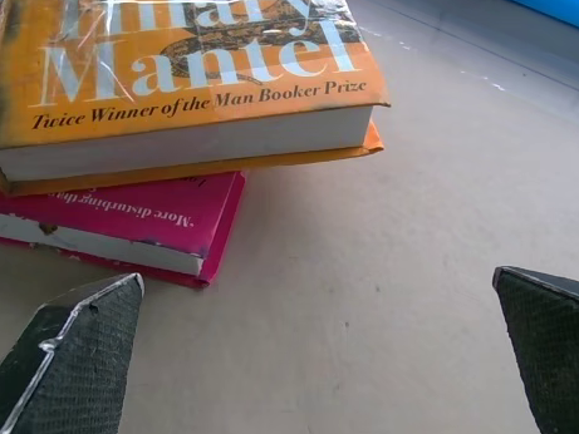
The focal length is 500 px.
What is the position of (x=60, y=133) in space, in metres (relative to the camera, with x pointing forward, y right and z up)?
(0.148, -0.069, 0.025)

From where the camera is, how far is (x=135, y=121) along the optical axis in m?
0.152

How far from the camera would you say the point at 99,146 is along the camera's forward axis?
0.498 ft

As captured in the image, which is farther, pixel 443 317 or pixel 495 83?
pixel 495 83

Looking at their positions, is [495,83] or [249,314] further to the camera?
[495,83]

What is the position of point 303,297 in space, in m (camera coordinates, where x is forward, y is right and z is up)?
(0.179, 0.005, -0.029)

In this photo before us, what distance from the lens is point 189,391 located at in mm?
152

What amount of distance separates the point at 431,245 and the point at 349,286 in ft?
0.138

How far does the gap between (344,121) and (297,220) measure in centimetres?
5.0

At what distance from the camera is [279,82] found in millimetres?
164

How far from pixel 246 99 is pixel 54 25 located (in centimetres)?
8.0

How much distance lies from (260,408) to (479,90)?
0.715 ft

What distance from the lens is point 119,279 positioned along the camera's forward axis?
0.095 meters

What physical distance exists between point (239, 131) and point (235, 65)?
2.5cm

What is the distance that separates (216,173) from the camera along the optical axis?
0.570ft

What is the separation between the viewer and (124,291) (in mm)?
93

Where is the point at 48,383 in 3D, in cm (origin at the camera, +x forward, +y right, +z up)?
(6.1, -3.1, -2.1)

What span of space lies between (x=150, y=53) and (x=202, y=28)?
22 mm

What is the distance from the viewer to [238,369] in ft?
0.522

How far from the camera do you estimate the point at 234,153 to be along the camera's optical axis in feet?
0.549

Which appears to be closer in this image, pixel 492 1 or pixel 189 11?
pixel 189 11
